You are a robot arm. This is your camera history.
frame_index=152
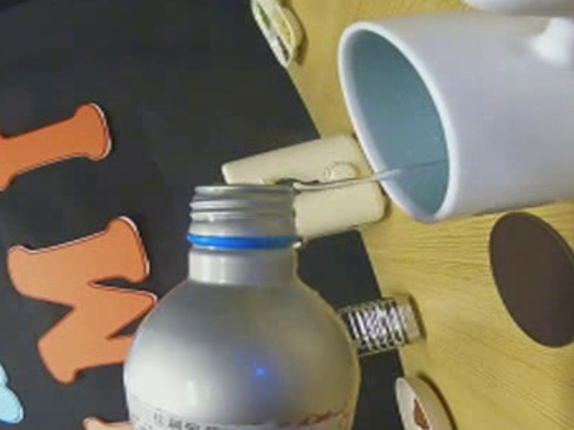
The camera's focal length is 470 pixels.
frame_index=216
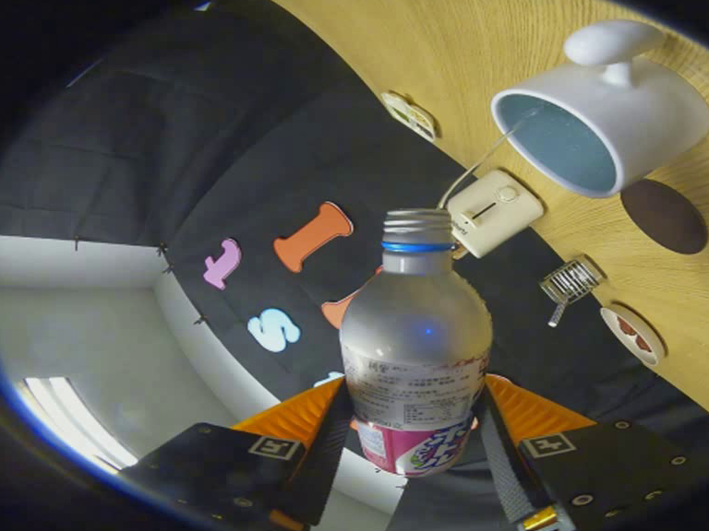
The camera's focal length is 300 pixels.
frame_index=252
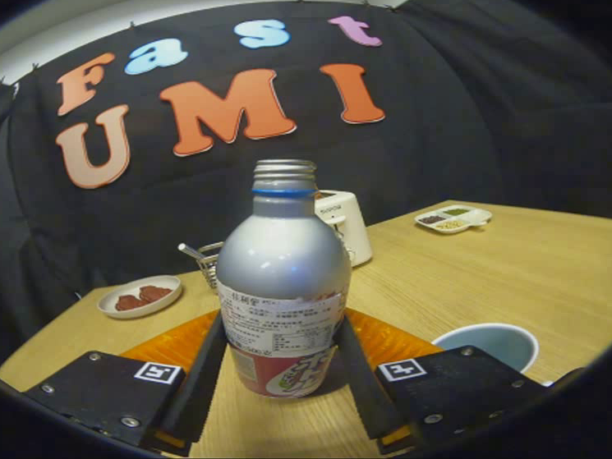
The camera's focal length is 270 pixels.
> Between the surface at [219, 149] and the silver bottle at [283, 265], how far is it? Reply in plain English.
About 28.8 inches.
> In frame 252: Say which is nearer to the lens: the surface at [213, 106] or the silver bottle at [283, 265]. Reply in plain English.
The silver bottle at [283, 265] is closest.
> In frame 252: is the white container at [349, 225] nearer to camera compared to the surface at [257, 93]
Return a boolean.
True
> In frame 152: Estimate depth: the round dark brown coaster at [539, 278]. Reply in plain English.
About 9.3 inches.
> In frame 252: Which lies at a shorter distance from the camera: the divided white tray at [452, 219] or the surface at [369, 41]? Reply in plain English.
The divided white tray at [452, 219] is nearer.
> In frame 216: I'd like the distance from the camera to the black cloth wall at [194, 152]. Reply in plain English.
It's 34.1 inches away.
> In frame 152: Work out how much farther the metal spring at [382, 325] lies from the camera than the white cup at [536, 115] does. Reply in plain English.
Looks like 17.2 inches.
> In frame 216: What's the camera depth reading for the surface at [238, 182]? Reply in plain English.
40.8 inches or so.
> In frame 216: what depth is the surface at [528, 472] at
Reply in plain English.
The surface at [528, 472] sits about 2.1 inches away.
